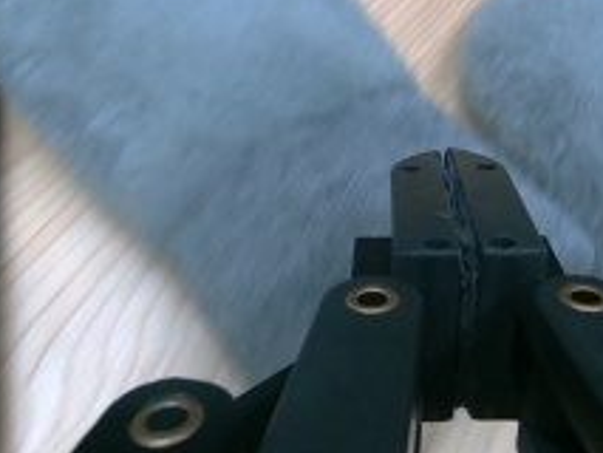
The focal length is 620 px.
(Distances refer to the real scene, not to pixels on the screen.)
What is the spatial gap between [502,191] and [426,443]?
2.70 inches

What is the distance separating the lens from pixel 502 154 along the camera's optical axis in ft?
0.513

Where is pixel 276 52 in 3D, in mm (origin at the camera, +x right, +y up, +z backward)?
(-6, 47, -168)

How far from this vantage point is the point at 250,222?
14.7 centimetres

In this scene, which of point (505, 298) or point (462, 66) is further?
point (462, 66)

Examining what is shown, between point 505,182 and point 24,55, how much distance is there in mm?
136

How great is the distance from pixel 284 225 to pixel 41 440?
70 mm

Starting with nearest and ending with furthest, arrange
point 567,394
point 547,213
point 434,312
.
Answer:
point 567,394
point 434,312
point 547,213

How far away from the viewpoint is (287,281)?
5.40 inches

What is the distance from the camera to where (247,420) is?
6.7cm

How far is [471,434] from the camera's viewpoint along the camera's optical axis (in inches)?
5.47

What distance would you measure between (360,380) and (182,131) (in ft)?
0.367

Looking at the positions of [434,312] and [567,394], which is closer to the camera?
[567,394]

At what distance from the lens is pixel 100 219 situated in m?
0.169

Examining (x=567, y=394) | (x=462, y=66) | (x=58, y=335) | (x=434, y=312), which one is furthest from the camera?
(x=462, y=66)

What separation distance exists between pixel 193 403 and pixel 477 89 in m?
0.132

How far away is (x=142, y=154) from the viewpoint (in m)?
0.159

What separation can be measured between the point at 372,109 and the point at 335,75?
14 millimetres

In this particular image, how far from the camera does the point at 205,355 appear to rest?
0.491 ft

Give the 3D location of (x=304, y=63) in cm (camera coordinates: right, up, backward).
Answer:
(0.1, 4.4, -16.6)

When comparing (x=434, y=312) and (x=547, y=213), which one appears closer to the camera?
(x=434, y=312)

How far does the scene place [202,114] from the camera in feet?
0.533

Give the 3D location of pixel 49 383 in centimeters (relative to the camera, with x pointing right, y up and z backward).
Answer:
(-5.6, -3.6, -15.1)
